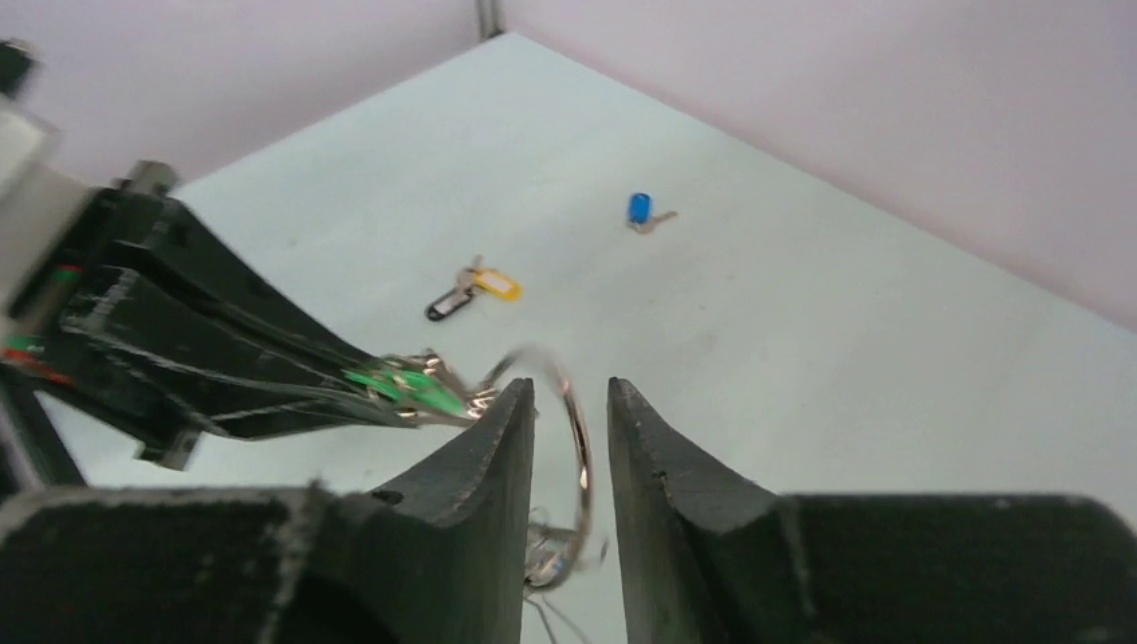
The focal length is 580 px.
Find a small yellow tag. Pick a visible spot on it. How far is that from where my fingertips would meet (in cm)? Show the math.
Where the fingertips would meet: pixel (571, 390), depth ~ 14.9 cm
Small yellow tag: pixel (491, 281), depth ~ 54.3 cm
Ahead = object depth - fingertip depth = 54.3 - 14.9 = 39.4 cm
Right of the fingertips ~ -7.6 cm
Down from the fingertips ~ -5.8 cm
Straight-line distance = sqrt(ahead**2 + right**2 + down**2) = sqrt(39.4**2 + (-7.6)**2 + (-5.8)**2) = 40.5 cm
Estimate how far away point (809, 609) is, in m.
0.035
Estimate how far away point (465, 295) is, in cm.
53.3
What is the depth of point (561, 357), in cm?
49.9
